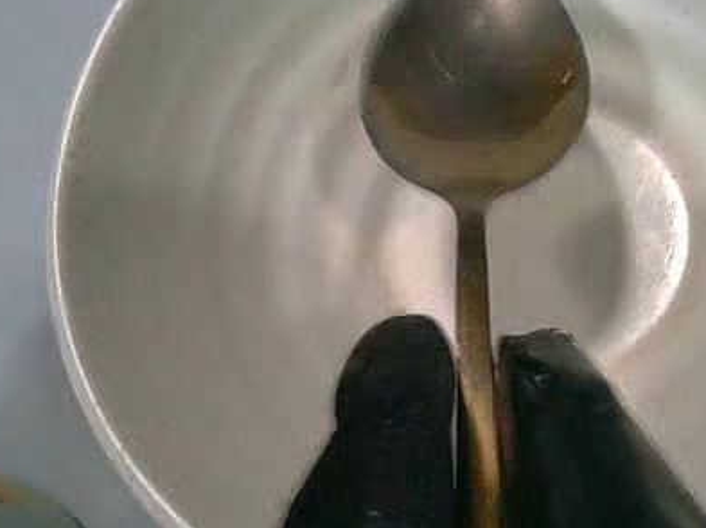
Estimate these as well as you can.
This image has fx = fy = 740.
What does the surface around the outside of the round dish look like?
Plain and grey
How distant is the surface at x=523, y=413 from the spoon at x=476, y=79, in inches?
They're about 2.7 inches apart.
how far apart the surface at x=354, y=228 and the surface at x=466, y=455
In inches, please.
I'd say 3.4 inches.
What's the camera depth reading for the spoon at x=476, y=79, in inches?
Roughly 4.8 inches.
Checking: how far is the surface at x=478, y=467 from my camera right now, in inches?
Looks like 3.1 inches.
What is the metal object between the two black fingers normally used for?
Scooping, stirring or eating food
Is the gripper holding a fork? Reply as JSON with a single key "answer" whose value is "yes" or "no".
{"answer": "no"}
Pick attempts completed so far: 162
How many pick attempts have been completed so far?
So far, 162 pick attempts have been completed.
